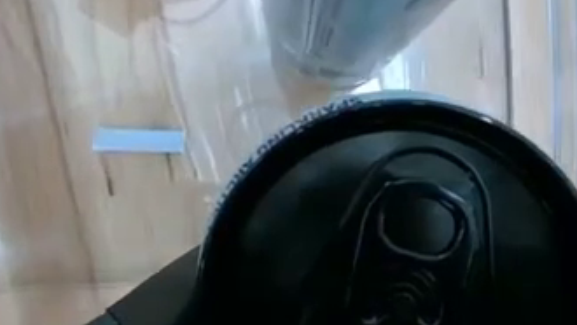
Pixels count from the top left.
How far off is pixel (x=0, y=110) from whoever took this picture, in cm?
24.6 centimeters

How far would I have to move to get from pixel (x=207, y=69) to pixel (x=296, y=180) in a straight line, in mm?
175 millimeters

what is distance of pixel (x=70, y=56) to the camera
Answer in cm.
24.6 centimeters

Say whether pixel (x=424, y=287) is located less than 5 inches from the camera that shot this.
yes

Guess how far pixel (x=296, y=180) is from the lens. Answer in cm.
7.9 centimeters

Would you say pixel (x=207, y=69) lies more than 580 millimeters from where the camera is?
no

